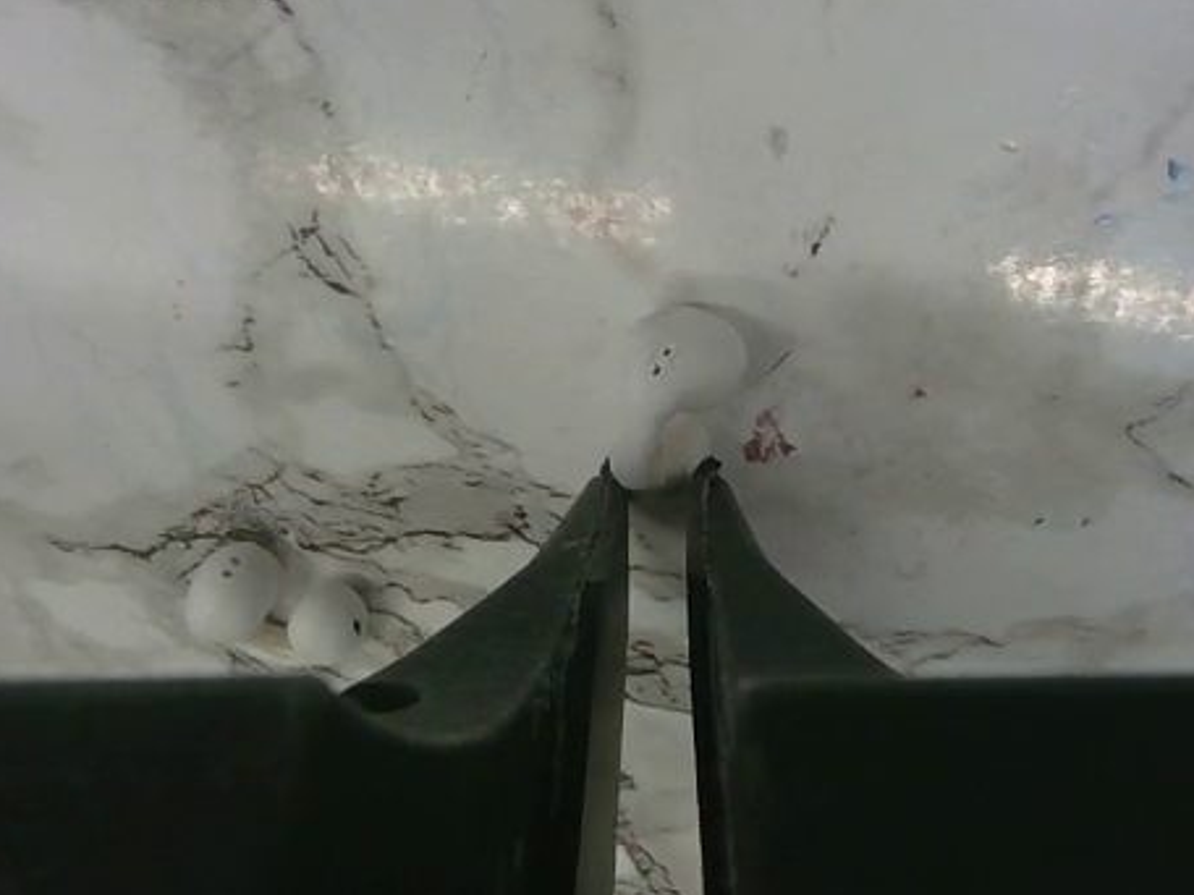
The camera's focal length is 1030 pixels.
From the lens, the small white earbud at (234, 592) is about 160 mm away.
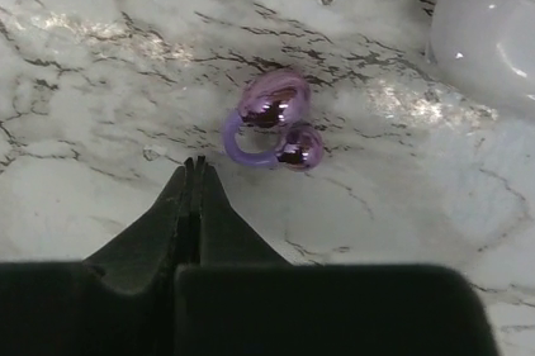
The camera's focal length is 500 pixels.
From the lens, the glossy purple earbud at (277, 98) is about 129 mm away.
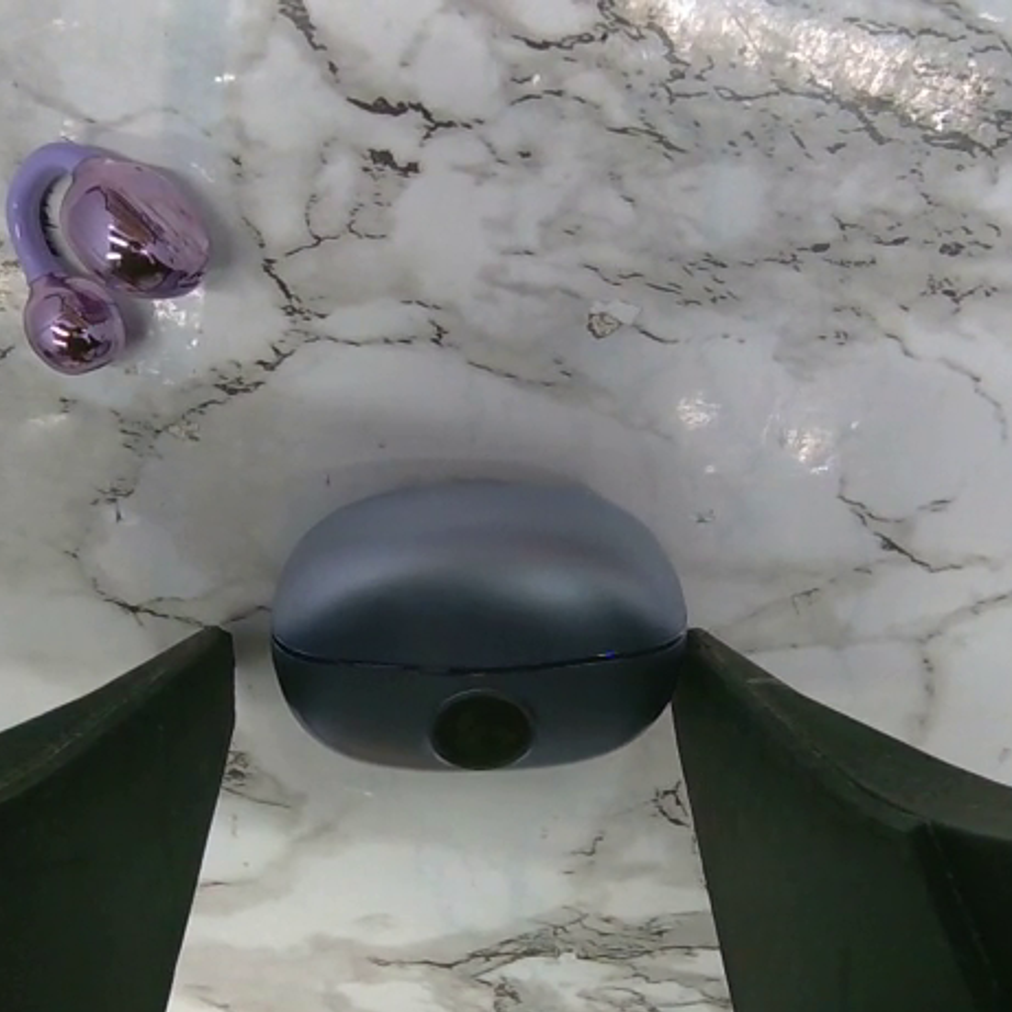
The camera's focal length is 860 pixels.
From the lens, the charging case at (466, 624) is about 119 mm away.
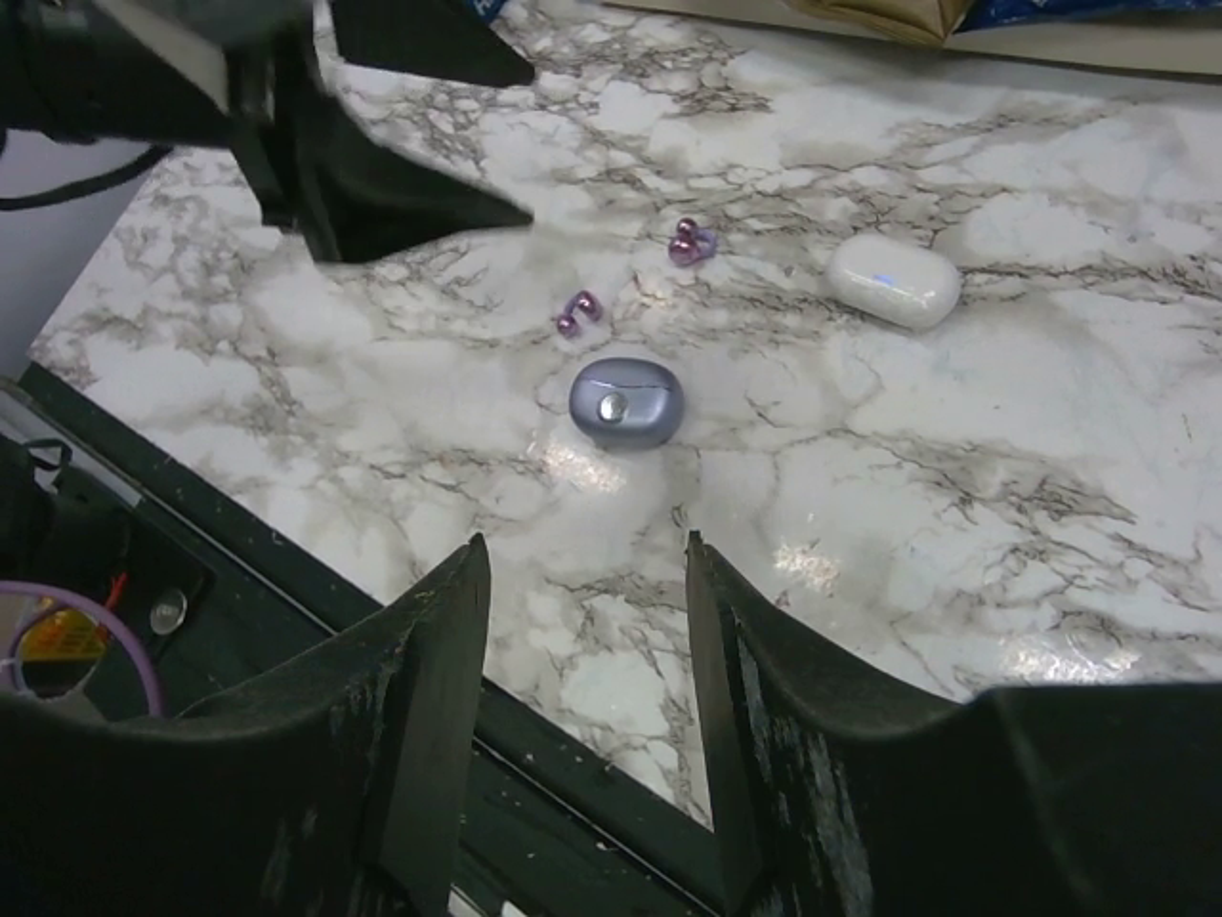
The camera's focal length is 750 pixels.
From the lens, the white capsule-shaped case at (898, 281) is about 368 mm away.
